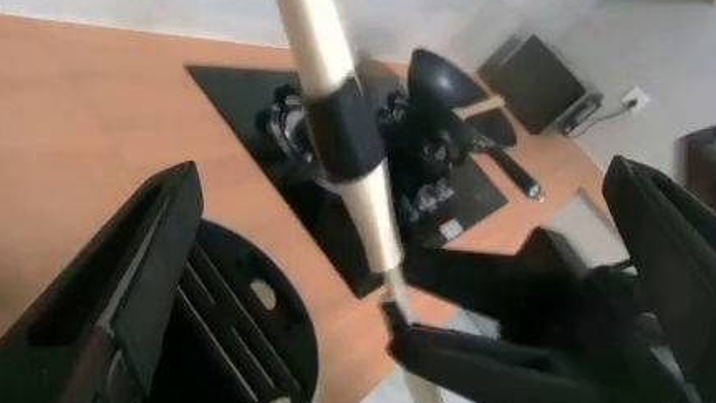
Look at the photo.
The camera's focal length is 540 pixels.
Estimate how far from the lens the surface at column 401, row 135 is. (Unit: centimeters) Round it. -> The camera is 96cm from the surface at column 401, row 135.
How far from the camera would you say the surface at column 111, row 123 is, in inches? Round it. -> Its depth is about 22in.
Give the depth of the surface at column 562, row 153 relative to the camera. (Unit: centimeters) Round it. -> 174cm from the camera.
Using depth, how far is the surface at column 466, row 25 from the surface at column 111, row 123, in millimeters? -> 993mm
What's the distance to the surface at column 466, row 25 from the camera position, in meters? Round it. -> It's roughly 1.33m from the lens.
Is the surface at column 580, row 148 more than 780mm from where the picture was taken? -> Yes.
